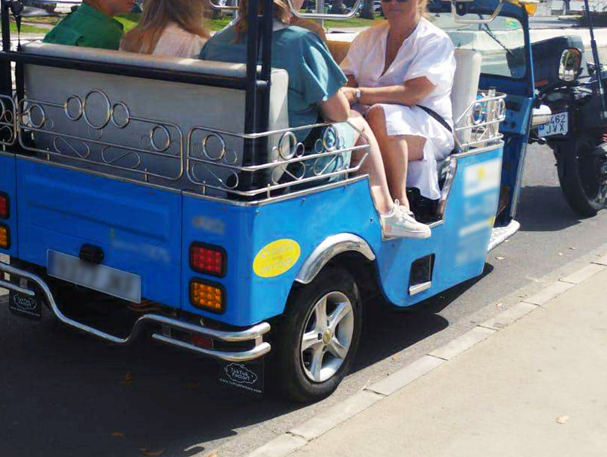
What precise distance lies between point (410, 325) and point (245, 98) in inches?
95.6

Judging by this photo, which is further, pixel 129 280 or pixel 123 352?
pixel 123 352

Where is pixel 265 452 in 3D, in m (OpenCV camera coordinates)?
(-0.15, 0.91, 4.18)

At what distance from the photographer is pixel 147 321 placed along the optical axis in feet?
14.5

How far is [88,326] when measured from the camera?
4658 millimetres

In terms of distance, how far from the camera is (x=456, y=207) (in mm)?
5813

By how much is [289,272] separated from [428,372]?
1171mm

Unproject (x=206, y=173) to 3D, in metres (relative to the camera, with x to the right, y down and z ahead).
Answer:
(-0.42, -0.24, 4.46)

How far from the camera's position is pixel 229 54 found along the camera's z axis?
14.9 ft

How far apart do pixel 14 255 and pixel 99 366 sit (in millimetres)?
718

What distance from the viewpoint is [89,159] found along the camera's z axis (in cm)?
475

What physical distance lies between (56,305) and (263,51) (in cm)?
161

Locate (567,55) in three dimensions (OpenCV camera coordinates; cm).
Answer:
(226, -149, 912)

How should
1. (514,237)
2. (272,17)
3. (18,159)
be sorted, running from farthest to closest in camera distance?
(514,237) > (18,159) > (272,17)

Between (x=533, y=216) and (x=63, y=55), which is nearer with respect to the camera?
(x=63, y=55)

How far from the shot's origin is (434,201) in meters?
5.61

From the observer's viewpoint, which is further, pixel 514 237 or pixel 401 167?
pixel 514 237

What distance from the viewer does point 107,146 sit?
4565 mm

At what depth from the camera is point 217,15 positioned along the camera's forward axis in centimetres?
585

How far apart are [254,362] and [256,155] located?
0.92 m

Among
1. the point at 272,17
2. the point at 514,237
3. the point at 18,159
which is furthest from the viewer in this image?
the point at 514,237

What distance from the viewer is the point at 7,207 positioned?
16.1 feet

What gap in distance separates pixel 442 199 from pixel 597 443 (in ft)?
5.32
